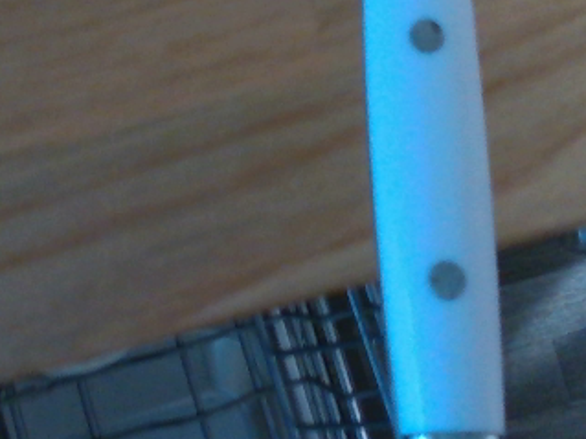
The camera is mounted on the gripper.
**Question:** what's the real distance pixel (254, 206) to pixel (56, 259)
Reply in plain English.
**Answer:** Measured in 3D, the distance from pixel (254, 206) to pixel (56, 259) is 4.6 cm.

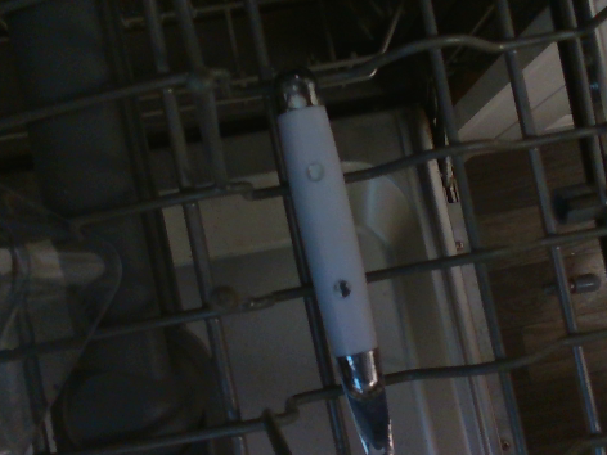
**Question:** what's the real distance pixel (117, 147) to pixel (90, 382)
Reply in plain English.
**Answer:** Measured in 3D, the distance from pixel (117, 147) to pixel (90, 382) is 6.7 cm.

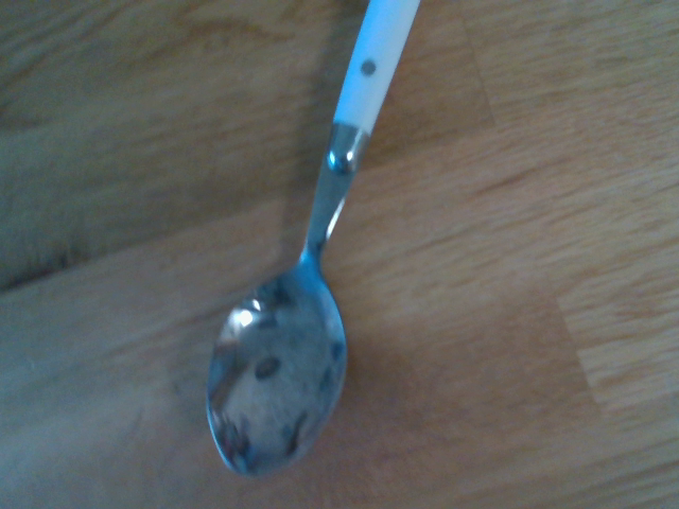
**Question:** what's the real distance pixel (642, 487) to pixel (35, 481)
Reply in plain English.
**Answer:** Measured in 3D, the distance from pixel (642, 487) to pixel (35, 481) is 19.9 cm.

